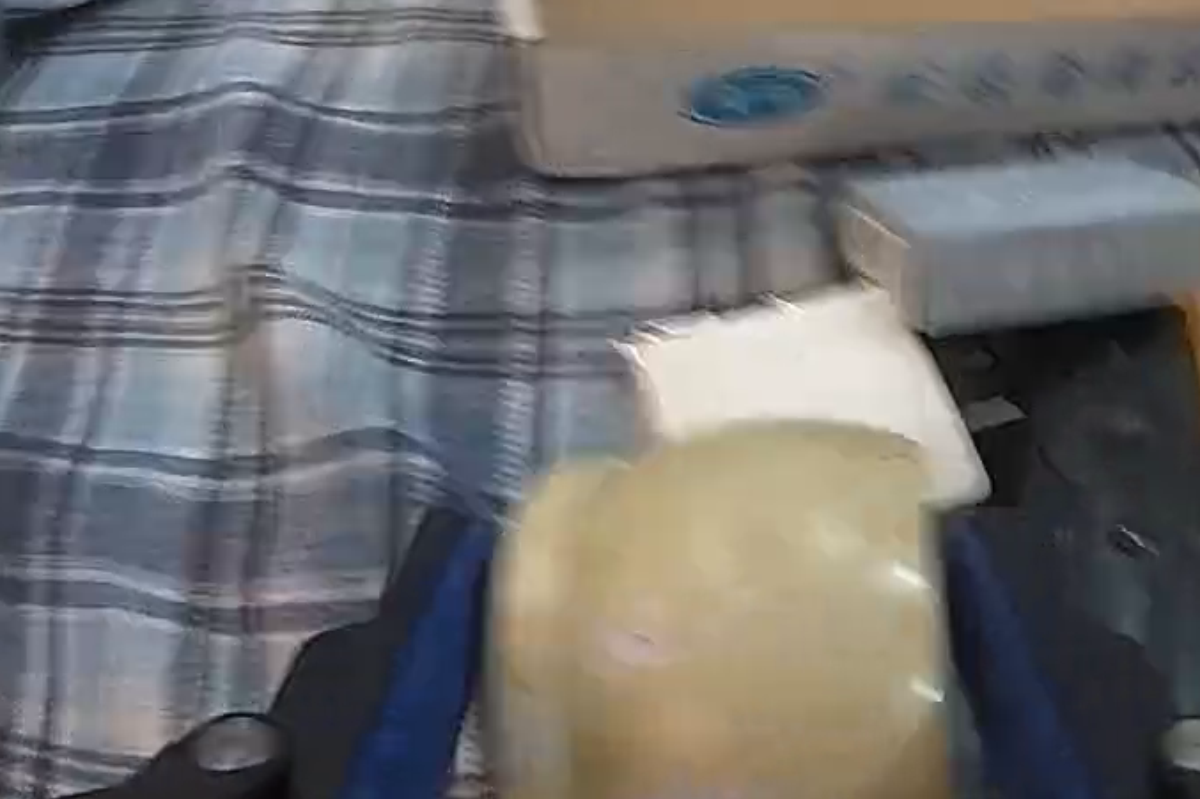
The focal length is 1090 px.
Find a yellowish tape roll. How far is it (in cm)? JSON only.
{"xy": [736, 707], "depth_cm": 9.1}
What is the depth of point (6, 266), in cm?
22.5
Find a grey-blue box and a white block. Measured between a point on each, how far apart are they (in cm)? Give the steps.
Grey-blue box: at (1032, 238), depth ≈ 19.5 cm
White block: at (807, 367), depth ≈ 19.0 cm
Offset across the image ≈ 4.8 cm
Depth offset = 19.5 − 19.0 = 0.5 cm
Total distance = √(offset across the image² + depth offset²) = √(4.8² + 0.5²) = 4.8 cm
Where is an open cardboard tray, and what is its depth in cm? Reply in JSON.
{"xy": [966, 101], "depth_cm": 24.8}
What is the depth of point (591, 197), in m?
0.245
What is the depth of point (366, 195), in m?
0.242
